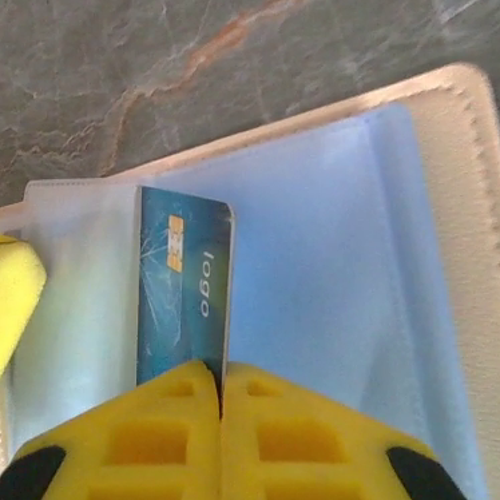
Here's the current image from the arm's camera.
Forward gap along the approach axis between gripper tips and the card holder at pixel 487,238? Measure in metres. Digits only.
0.007
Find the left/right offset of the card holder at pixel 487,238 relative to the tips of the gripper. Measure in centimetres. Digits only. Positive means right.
4.4
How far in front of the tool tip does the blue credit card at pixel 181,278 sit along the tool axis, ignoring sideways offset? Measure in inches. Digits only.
0.8
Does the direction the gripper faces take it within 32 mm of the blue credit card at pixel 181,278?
Yes
